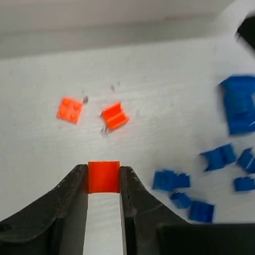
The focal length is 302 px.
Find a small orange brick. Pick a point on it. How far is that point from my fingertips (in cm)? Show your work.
Where the fingertips would meet: at (108, 173), depth ≈ 14.9 cm
Small orange brick: at (104, 179), depth ≈ 15.1 cm
Ahead = object depth - fingertip depth = 15.1 - 14.9 = 0.2 cm
Right of the fingertips ≈ -0.2 cm
Down from the fingertips ≈ 0.3 cm
Total distance = √(ahead² + right² + down²) = √(0.2² + (-0.2)² + 0.3²) = 0.4 cm
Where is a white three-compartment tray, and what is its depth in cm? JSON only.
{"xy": [64, 1], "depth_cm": 19.8}
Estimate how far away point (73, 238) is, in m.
0.113
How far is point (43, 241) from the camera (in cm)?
6.8
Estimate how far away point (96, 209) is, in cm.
22.0
